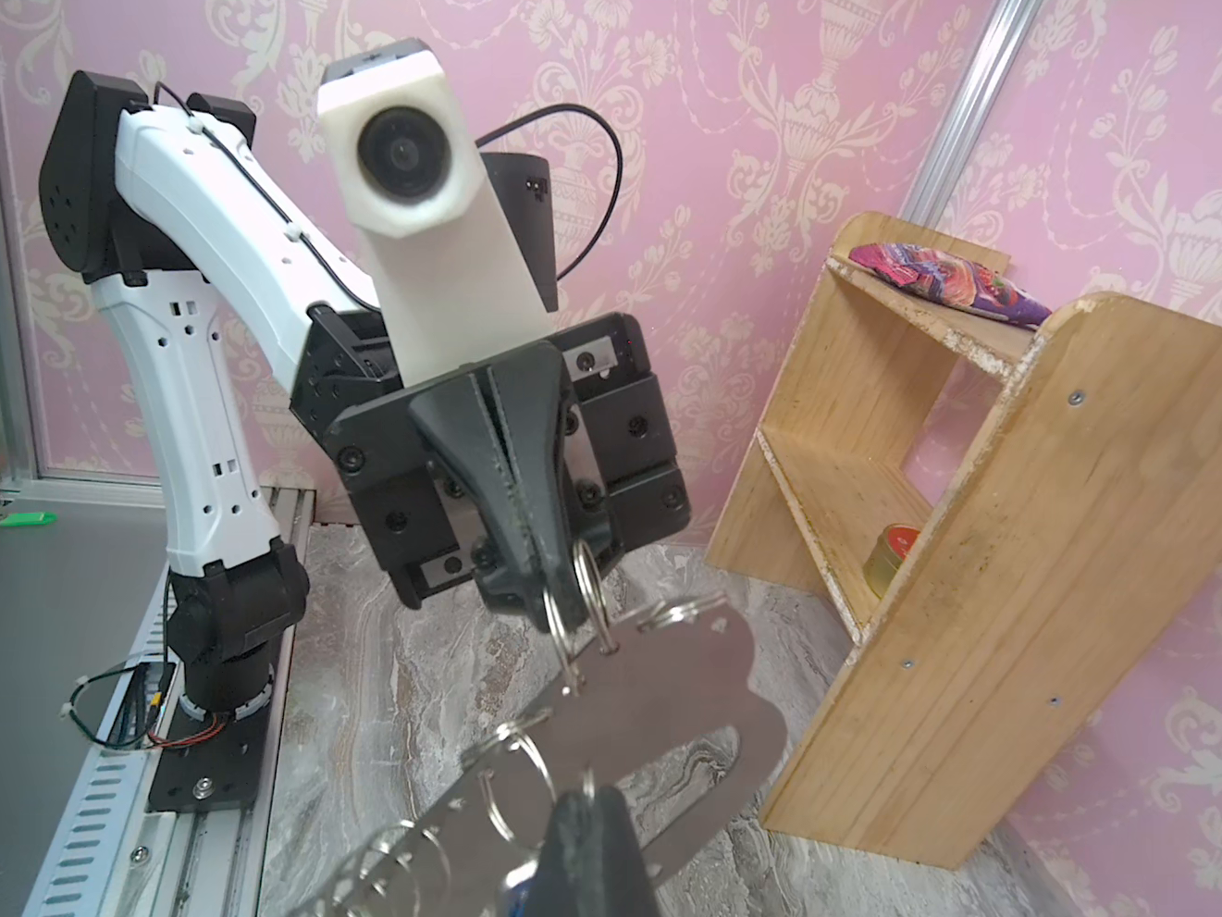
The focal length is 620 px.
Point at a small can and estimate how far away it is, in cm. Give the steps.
Pixel: (893, 534)
Edges: (869, 587), (906, 524)
Apparent size = √((906 - 869)² + (587 - 524)²) = 73 px
Real size ≈ 6.3 cm
Depth = focal length × real size / apparent size = 620 × 6.3 / 73 = 53.5 cm
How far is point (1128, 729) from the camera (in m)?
0.591
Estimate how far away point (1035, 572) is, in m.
0.442
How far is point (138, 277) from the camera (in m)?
0.390
